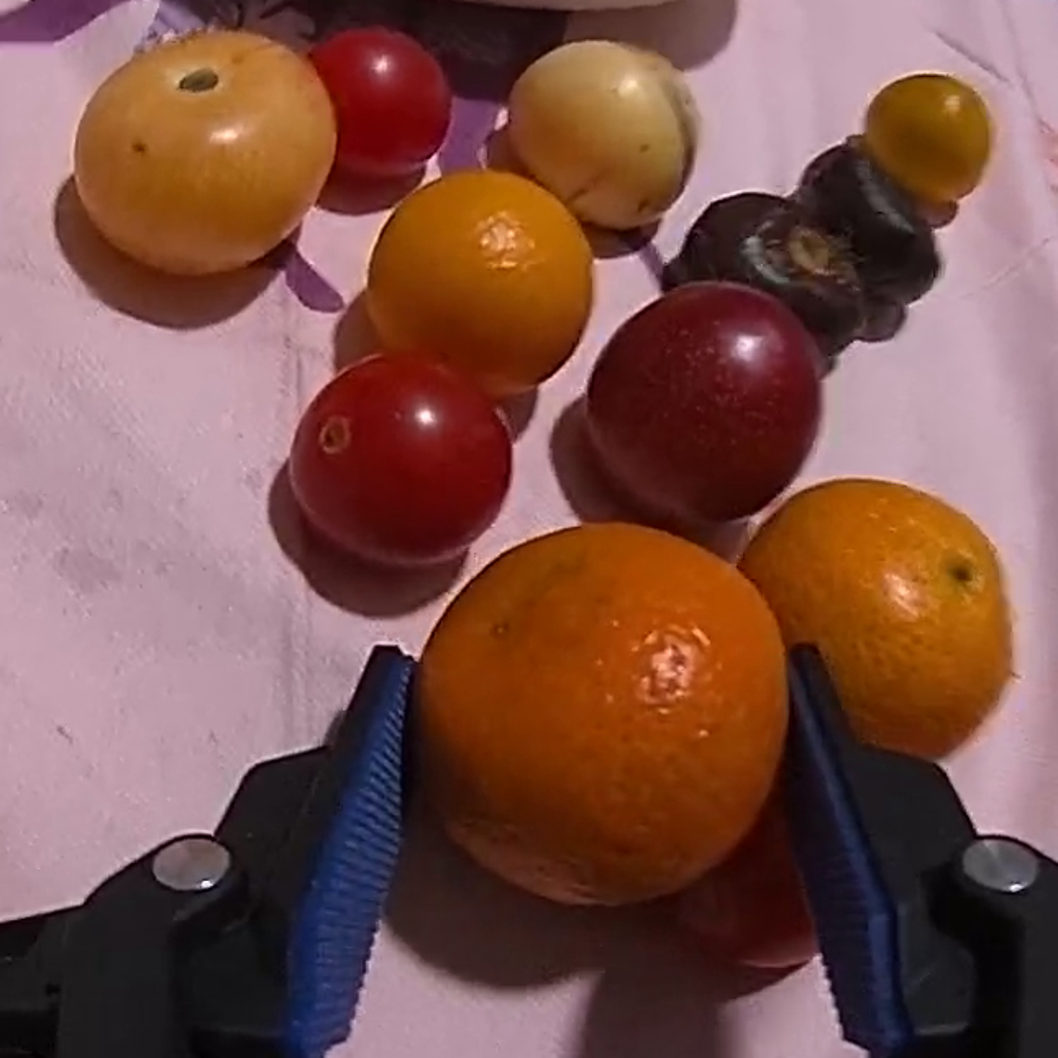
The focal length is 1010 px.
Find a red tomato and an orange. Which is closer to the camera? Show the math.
Red tomato: pixel (401, 466), depth ≈ 12.5 cm
Orange: pixel (601, 689), depth ≈ 9.7 cm
Compare the depths: 9.7 < 12.5
Closer to the camera: orange
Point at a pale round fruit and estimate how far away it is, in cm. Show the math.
Location: (601, 118)
Edges: (534, 62), (682, 189)
Size in pixels = √((682 - 534)² + (189 - 62)²) = 195 px
Physical size ≈ 3.9 cm
Distance = focal length × physical size / size in pixels = 1010 × 3.9 / 195 = 20.2 cm
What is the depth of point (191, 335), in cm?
14.9
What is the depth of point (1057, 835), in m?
0.16
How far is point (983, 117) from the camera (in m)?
0.26
